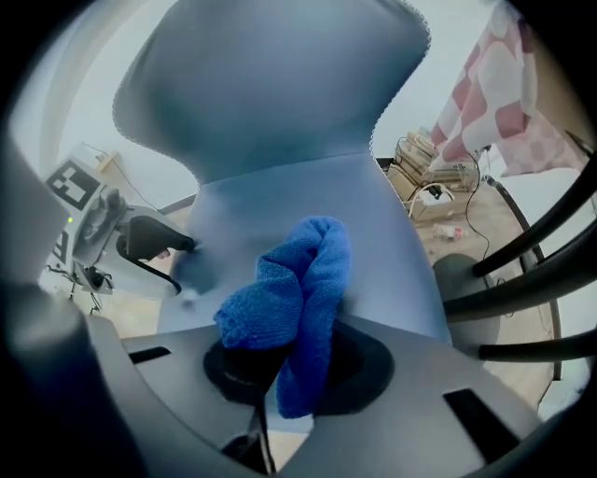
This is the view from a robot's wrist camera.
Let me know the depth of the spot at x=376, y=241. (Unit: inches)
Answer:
6.0
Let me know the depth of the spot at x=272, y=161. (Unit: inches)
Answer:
9.6
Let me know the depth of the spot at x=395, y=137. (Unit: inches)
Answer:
26.3
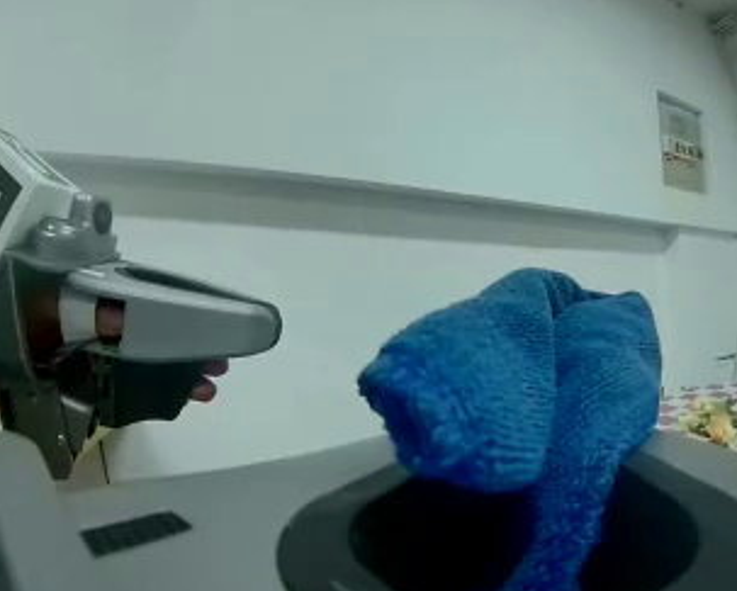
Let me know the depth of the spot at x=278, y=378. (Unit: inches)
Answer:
52.1
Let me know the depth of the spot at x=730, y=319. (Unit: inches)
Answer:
58.3
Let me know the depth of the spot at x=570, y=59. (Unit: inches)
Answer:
47.2
